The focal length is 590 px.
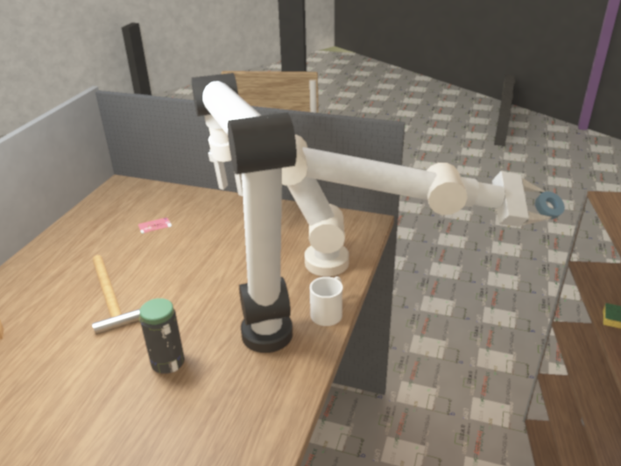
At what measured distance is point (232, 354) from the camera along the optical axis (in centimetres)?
128.2

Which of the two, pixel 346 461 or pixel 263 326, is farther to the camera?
pixel 346 461

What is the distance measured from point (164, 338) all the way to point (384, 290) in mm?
887

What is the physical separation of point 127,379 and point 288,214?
2.337ft

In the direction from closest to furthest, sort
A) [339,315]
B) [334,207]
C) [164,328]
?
[164,328] < [339,315] < [334,207]

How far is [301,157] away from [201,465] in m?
0.666

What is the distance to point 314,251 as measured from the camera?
150.9 cm

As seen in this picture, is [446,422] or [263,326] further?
[446,422]

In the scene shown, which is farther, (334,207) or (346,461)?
(346,461)

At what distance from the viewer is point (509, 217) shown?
1375 millimetres

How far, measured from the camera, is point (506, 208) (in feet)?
4.514

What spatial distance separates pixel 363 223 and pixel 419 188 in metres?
0.369

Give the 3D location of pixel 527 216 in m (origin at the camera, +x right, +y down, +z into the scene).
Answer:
(0.501, -0.037, 1.377)

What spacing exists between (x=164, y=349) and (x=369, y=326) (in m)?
0.944

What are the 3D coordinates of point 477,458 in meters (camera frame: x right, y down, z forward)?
(0.542, 0.731, 1.929)

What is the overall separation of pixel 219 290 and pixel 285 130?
0.652 meters

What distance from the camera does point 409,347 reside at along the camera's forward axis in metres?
2.354

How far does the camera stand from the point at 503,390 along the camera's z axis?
216.3 centimetres

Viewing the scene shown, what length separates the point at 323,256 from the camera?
1.493m

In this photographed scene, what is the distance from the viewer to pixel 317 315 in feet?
4.404

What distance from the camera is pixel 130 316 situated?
135.6cm

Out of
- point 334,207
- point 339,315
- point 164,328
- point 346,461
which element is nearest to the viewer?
point 164,328

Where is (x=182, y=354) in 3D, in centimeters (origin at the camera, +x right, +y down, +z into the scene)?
(-26.9, 25.5, 124.5)
